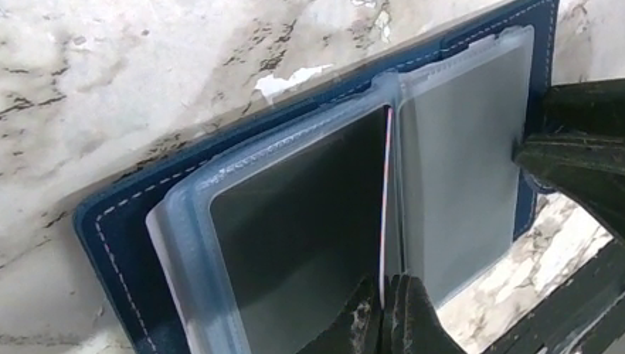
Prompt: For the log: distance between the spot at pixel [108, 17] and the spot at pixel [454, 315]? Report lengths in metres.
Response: ~0.185 m

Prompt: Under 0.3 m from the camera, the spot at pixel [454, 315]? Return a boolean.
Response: true

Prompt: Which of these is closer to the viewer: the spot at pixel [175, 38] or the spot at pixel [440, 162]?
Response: the spot at pixel [175, 38]

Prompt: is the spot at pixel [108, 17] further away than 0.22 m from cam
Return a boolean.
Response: false

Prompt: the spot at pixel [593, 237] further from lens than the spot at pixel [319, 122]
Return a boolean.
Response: true

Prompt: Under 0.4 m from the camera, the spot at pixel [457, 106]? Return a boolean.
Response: true

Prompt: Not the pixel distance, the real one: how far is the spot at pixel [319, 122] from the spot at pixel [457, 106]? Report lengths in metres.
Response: ~0.051 m

